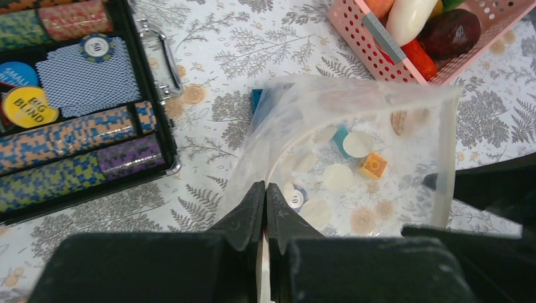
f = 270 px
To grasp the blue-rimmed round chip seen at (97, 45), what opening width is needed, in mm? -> About 41 millimetres across.
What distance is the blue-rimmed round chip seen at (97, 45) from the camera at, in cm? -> The blue-rimmed round chip seen at (97, 45) sits about 33.9 centimetres away.
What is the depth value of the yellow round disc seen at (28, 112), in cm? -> The camera is 31.8 centimetres from the yellow round disc seen at (28, 112).
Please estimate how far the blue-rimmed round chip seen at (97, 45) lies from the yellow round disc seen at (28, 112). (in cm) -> Just about 11.3 centimetres.
